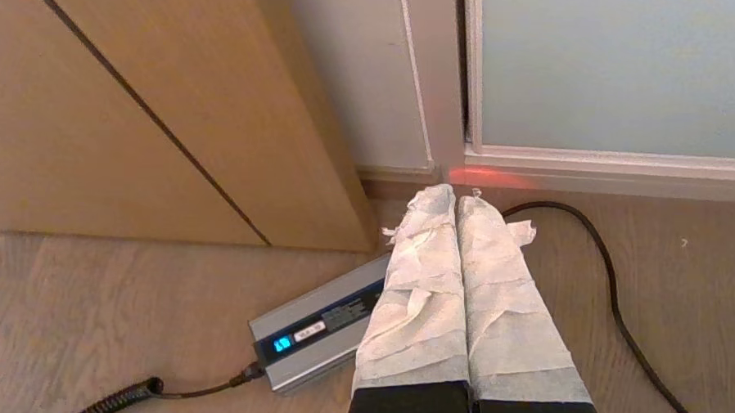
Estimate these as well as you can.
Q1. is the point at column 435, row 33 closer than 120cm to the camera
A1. Yes

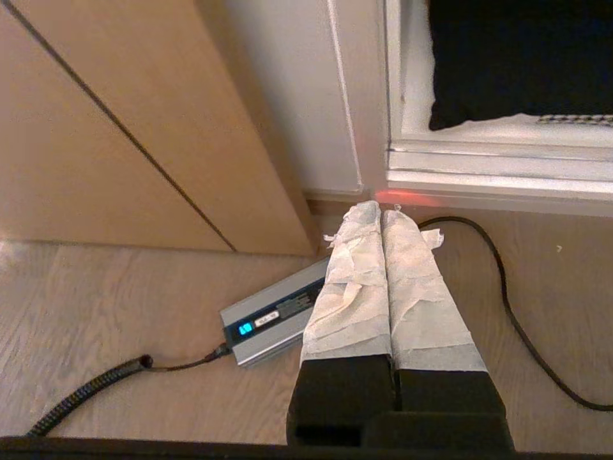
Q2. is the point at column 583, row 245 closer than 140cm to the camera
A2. Yes

